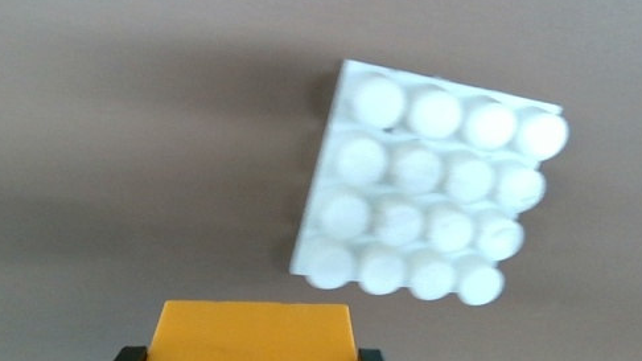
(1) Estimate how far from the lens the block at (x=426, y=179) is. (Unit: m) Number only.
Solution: 0.273
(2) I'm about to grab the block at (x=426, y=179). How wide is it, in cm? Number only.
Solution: 12.3
